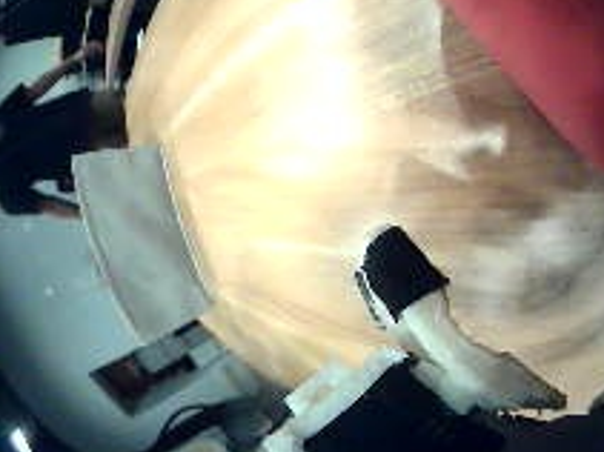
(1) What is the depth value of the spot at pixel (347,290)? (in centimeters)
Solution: I'd say 15.3 centimeters.
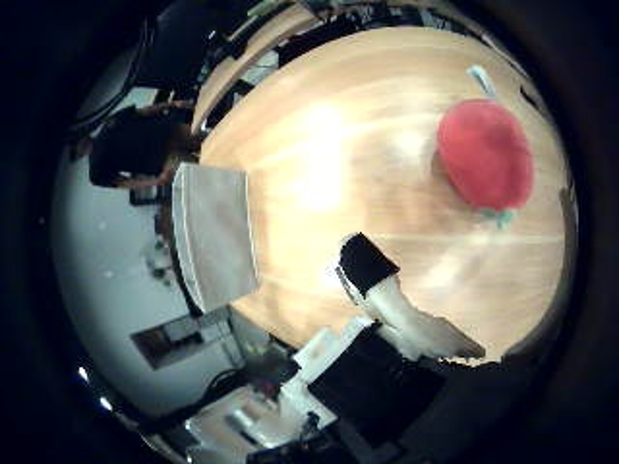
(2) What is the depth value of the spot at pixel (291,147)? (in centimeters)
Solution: I'd say 26.0 centimeters.
